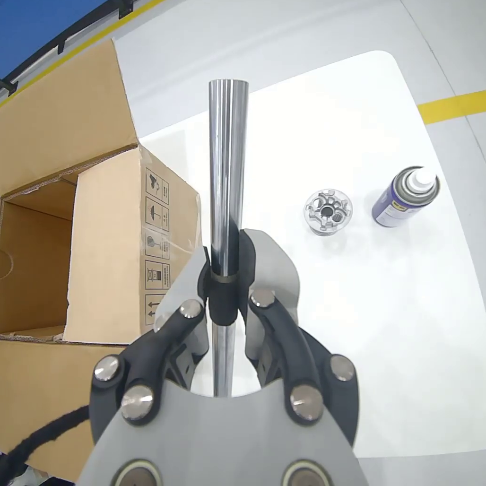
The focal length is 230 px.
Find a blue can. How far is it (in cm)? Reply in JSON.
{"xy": [413, 188], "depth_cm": 22.6}
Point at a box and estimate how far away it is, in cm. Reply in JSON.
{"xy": [4, 252], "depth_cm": 35.2}
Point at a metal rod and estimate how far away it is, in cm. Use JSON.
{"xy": [229, 96], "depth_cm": 8.5}
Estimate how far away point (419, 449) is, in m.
0.26
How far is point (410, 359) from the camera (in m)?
0.28
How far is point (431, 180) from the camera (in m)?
0.21
